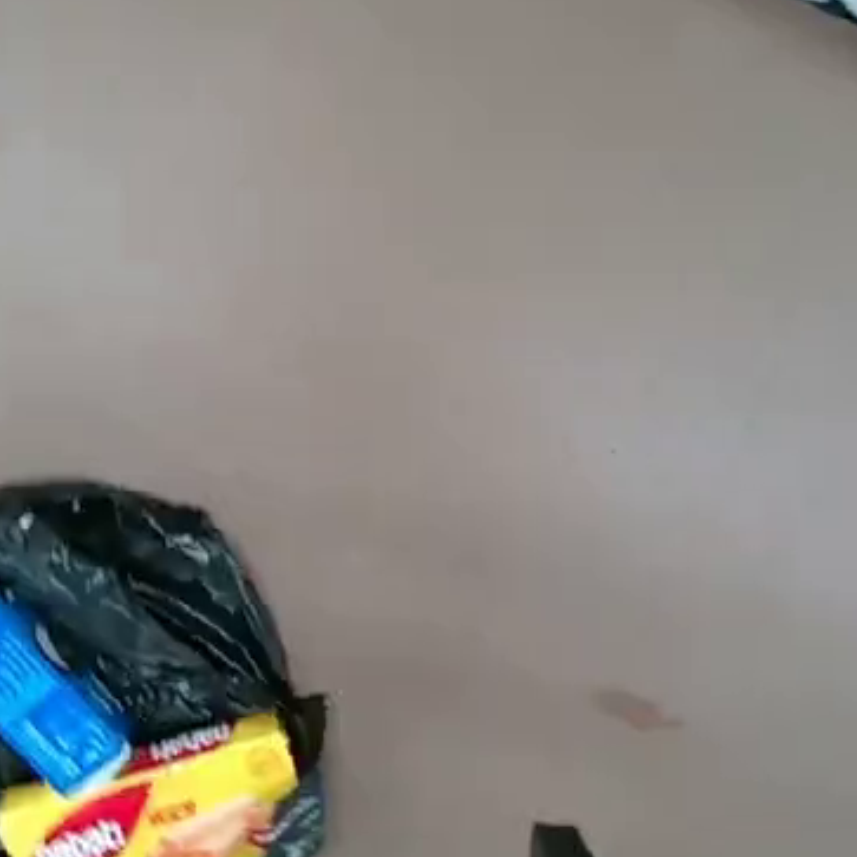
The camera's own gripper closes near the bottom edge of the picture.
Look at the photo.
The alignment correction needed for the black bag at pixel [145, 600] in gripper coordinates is 11 cm left and 4 cm down.
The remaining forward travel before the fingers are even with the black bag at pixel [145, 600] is 43 cm.
